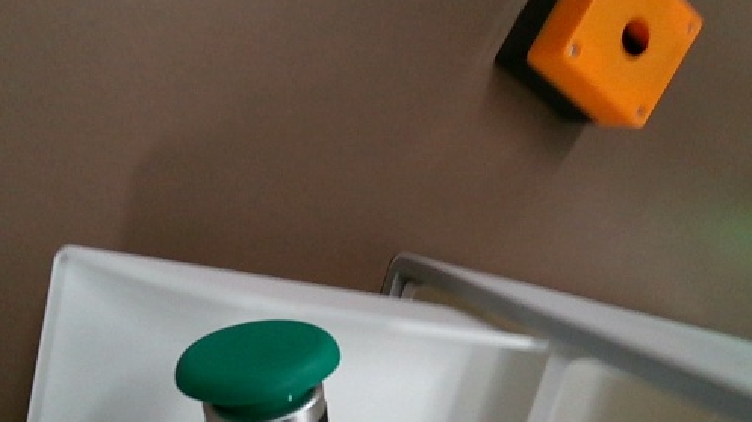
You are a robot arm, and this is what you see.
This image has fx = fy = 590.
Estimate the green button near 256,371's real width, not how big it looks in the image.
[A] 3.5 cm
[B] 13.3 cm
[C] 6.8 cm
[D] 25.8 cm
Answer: A
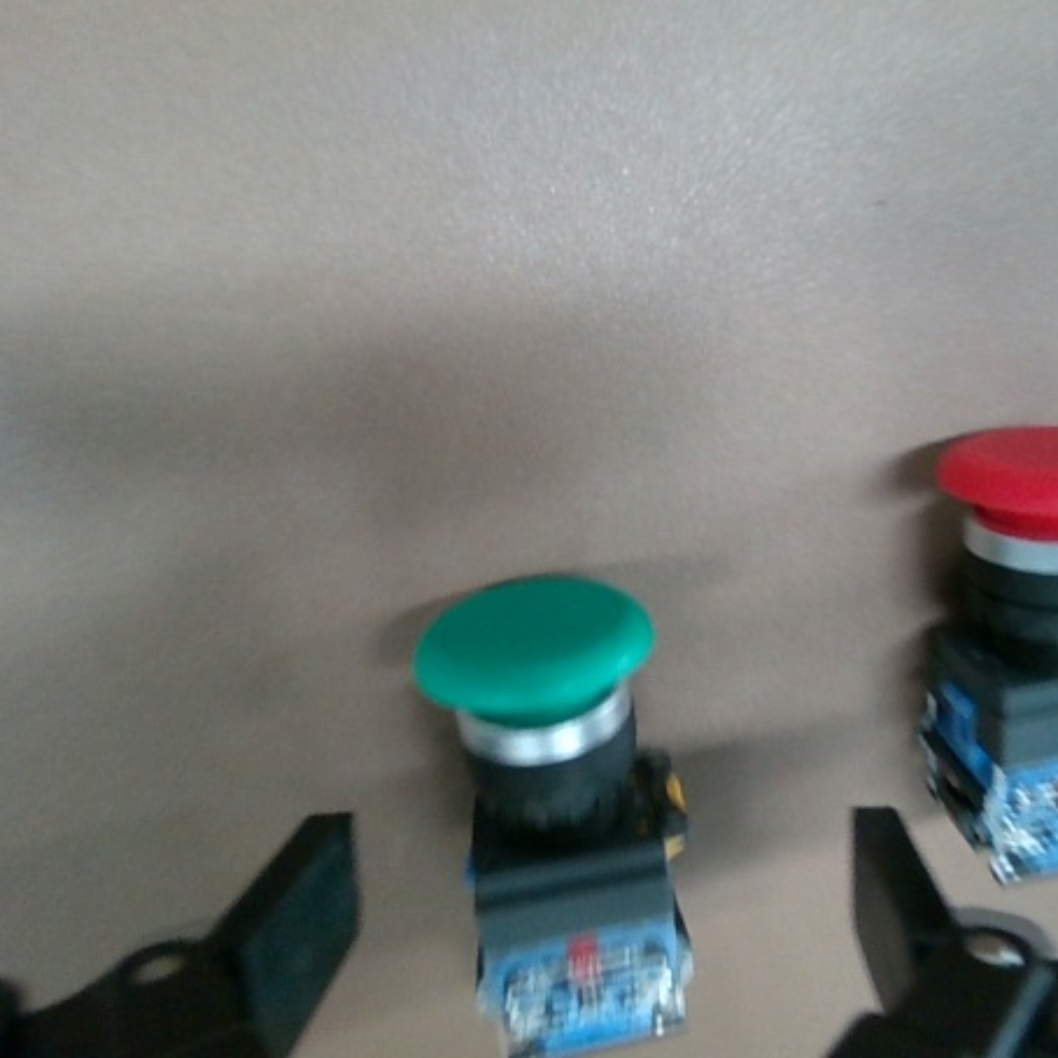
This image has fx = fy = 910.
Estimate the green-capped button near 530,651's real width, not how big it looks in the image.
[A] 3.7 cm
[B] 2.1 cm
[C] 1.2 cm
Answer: A
